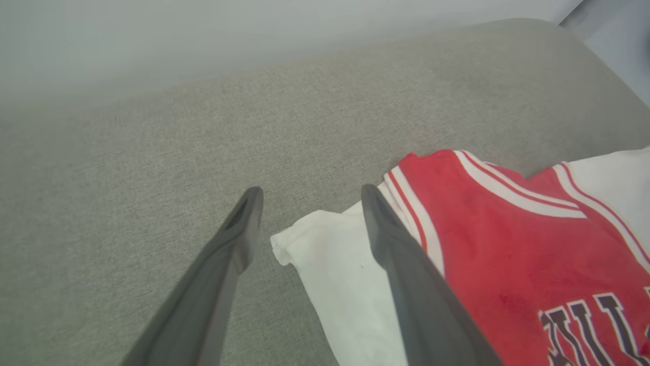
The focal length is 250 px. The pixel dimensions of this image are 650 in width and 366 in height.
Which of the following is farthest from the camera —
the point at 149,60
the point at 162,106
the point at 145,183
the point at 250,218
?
the point at 149,60

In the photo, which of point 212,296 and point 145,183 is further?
point 145,183

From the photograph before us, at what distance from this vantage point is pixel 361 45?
0.514 m

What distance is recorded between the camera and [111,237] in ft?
0.586

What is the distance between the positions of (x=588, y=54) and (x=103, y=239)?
0.723 metres

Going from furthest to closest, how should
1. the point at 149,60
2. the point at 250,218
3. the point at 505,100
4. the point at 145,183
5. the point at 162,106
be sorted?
the point at 149,60 > the point at 505,100 > the point at 162,106 > the point at 145,183 > the point at 250,218

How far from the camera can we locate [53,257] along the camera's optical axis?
168mm

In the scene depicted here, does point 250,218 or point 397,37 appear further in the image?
point 397,37

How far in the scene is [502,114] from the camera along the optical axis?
28.3cm

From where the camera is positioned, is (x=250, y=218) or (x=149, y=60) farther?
(x=149, y=60)

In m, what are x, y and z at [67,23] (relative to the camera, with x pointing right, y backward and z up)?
(-0.309, -0.277, 0.183)

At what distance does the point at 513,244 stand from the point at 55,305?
31.9 cm

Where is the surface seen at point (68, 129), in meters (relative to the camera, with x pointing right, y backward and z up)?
(-0.241, -0.223, 0.043)

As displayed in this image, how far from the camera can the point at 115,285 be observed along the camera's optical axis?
6.49 inches

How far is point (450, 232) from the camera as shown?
17.6 cm

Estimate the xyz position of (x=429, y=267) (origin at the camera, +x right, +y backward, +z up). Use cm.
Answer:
(2.9, -6.7, -2.5)

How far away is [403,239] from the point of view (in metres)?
0.075

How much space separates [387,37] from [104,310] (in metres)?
0.607

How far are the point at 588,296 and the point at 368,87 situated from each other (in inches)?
10.15

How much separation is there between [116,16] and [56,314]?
336 mm

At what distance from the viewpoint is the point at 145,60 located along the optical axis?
1.179 ft

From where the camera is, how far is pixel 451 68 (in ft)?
1.034

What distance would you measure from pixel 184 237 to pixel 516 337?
8.86 inches
